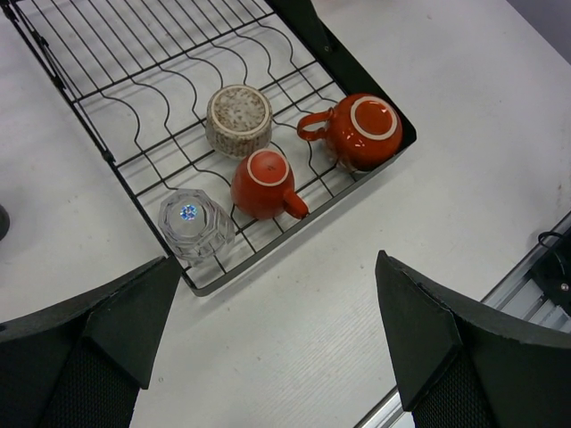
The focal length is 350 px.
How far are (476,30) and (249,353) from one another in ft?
1.922

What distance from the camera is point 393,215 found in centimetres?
41.8

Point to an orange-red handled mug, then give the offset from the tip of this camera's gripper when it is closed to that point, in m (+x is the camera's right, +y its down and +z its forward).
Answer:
[361,132], offset (0.078, -0.108, 0.195)

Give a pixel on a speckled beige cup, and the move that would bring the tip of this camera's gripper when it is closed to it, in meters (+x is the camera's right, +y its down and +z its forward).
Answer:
(239,120), offset (-0.043, -0.120, 0.197)

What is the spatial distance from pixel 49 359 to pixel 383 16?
58.6 centimetres

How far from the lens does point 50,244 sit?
33.8cm

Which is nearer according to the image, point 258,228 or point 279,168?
point 279,168

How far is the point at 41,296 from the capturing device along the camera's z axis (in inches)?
12.73

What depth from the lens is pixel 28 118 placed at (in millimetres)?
372

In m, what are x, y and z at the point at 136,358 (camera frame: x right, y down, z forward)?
(-0.051, 0.046, 0.113)

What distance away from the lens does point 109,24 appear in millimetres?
424

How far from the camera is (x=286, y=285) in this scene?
0.369 meters

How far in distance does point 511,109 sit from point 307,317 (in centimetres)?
43.4

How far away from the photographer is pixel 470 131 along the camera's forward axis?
1.580ft

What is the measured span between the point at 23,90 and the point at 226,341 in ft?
1.157

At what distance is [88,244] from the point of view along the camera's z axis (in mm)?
345

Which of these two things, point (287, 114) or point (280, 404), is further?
point (287, 114)

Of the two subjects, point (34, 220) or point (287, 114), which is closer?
point (34, 220)

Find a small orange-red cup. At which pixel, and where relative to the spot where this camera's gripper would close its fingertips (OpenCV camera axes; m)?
[263,183], offset (-0.016, -0.054, 0.160)

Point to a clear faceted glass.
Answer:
(194,223)

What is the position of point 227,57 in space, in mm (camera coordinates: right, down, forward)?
(-81, -203, 441)
